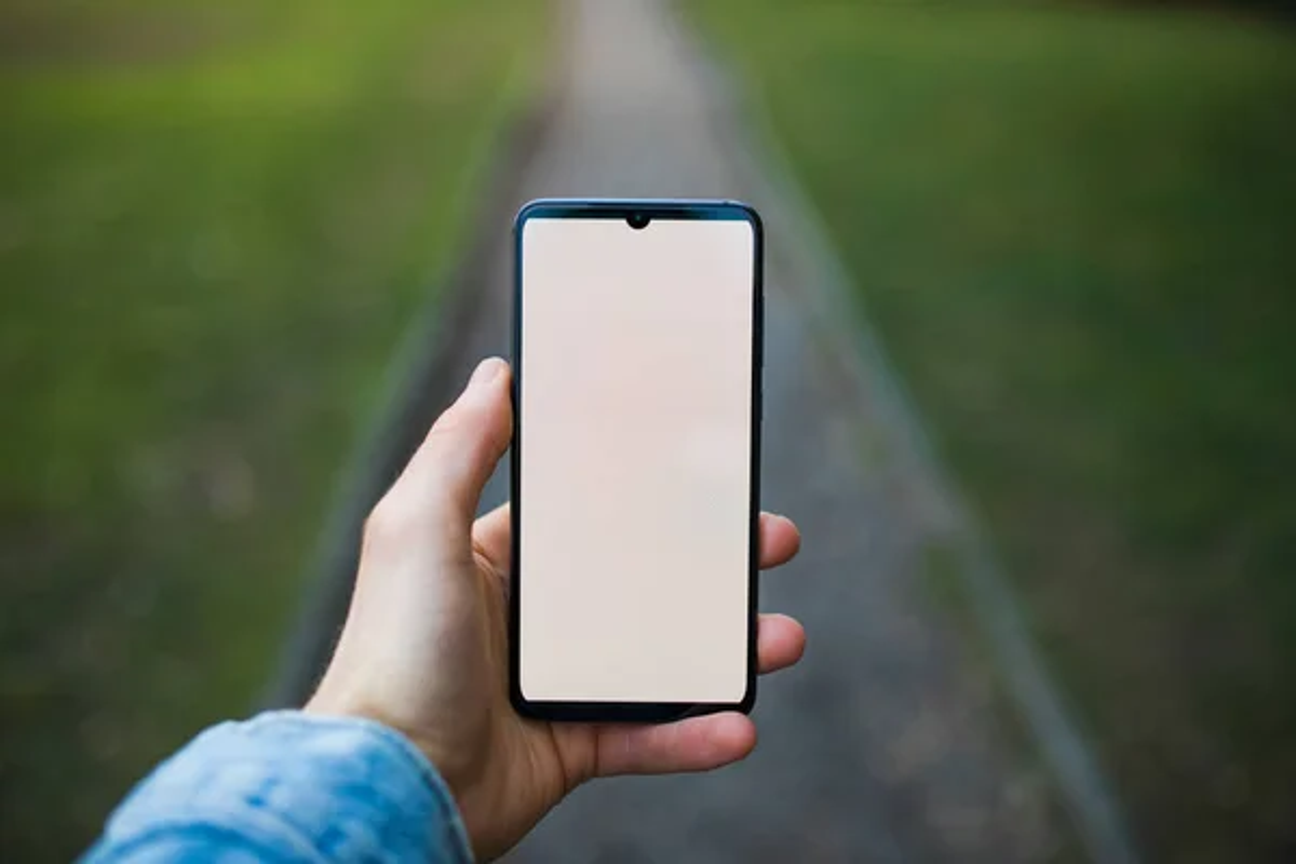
Question: Measure the width of the smartphone from the image. Give it in millimeters. A rough figure will do.
Answer: 74 mm.

Question: Would the dark phone frame make it through a 100 mm-wide passage?
Answer: Yes.

Question: how far away is the dark phone frame from the camera in this shot
Give it in millimeters. A rough figure will do.
Answer: 661 mm.

